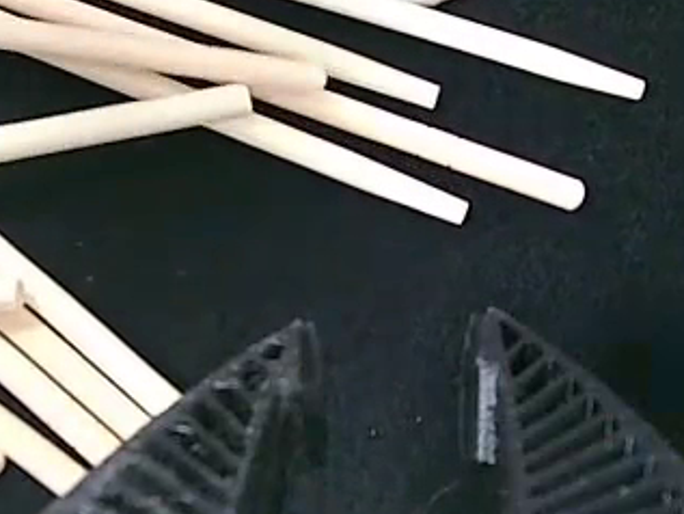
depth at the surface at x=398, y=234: 17.5 centimetres
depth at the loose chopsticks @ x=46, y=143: 17.6 centimetres
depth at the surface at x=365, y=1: 18.1 centimetres
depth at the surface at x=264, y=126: 17.8 centimetres
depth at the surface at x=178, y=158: 17.8 centimetres
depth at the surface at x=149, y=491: 10.2 centimetres
